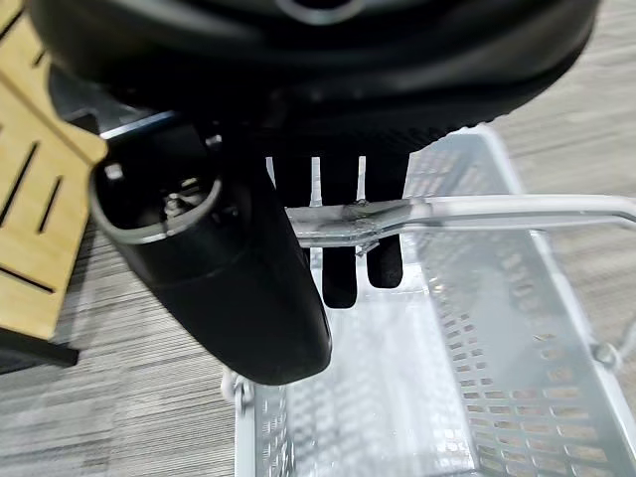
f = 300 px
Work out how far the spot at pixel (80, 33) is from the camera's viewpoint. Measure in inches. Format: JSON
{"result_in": 1.6}
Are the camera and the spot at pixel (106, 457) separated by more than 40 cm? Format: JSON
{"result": true}
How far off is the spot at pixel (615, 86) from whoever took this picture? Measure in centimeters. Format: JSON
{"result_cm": 87.6}
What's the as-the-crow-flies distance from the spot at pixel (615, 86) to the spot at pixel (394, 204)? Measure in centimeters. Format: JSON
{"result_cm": 124.7}
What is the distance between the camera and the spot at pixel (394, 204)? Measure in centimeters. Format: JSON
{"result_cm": 10.7}
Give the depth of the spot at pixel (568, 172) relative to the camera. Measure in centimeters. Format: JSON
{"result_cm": 76.2}
